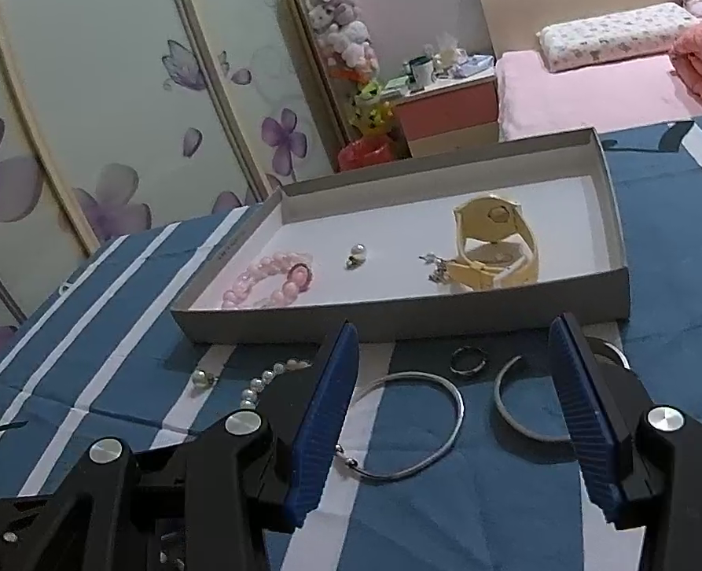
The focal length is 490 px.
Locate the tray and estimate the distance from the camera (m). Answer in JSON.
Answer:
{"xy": [267, 326], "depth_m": 0.328}

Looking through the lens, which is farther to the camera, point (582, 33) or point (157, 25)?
point (582, 33)

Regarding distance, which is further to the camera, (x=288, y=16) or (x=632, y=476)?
(x=288, y=16)

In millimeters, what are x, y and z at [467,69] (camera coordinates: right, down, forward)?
(477, -916, 1880)

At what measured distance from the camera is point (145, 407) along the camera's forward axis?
338 mm

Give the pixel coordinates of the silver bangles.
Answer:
[456, 419]

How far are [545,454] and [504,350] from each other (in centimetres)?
7.3

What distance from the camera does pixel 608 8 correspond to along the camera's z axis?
1.637m

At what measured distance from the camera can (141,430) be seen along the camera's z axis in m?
0.318

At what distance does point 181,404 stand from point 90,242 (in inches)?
35.55

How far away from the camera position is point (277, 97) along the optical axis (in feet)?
6.378

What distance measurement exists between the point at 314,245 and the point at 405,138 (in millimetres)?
1822

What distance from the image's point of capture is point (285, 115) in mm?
1992

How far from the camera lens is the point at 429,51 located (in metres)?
2.091

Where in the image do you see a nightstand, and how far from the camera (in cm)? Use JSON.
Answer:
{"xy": [448, 108], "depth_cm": 190.0}

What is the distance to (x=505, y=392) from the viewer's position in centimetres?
23.1

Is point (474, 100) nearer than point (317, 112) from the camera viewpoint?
Yes

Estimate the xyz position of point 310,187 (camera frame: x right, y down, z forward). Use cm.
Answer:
(-4.4, -10.0, 49.7)

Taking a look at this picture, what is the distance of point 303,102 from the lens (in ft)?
7.072

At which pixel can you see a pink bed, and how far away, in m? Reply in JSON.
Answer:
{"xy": [613, 81], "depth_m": 1.292}

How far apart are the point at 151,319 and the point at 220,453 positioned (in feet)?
1.361
